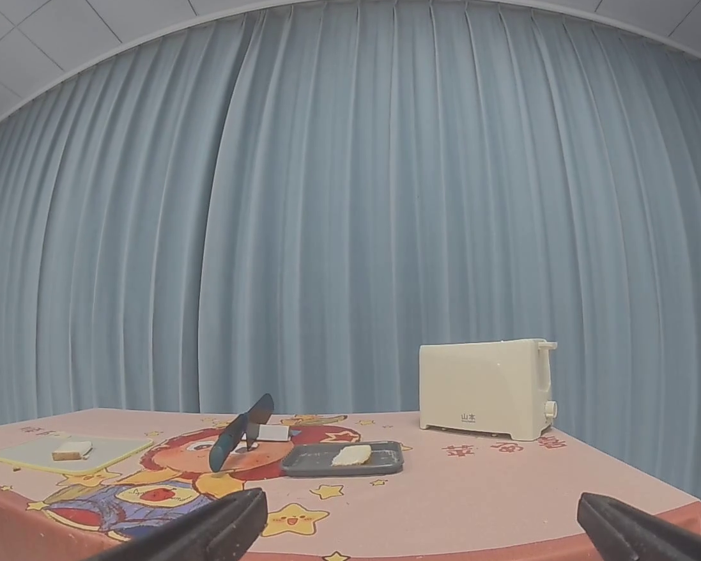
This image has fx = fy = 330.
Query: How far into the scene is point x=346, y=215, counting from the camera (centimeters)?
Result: Roughly 138.2 centimeters
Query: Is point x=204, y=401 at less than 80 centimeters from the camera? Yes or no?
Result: No
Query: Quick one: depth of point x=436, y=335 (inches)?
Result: Roughly 48.8 inches
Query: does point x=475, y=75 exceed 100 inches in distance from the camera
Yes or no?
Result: No
